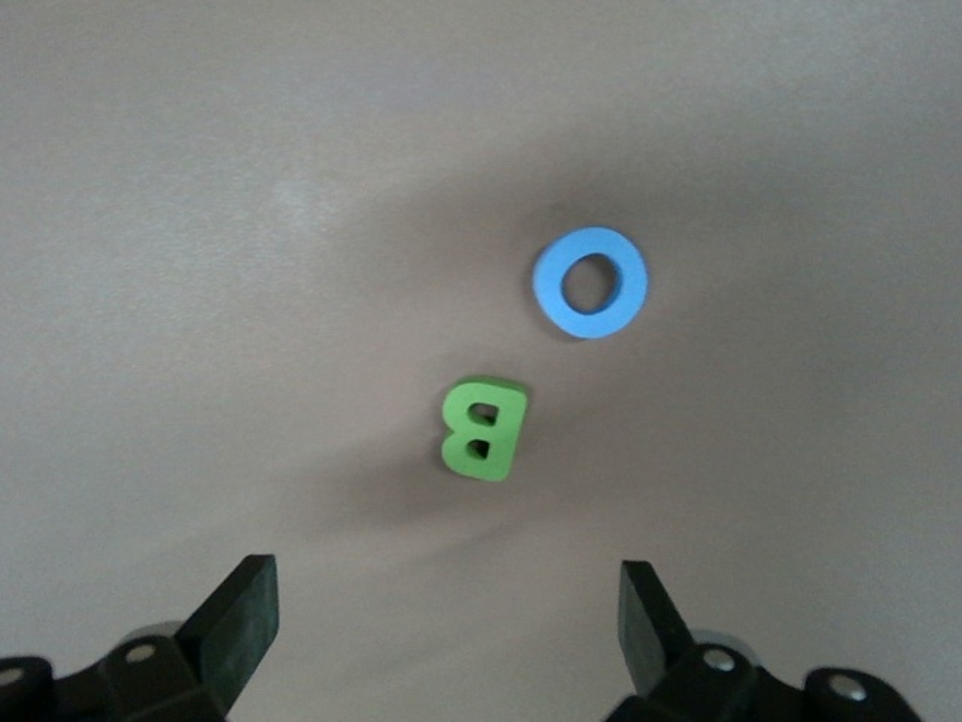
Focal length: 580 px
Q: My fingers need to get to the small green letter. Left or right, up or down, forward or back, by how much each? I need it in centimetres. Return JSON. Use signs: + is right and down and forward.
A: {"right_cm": 1.0, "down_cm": -4.7, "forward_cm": 2.7}
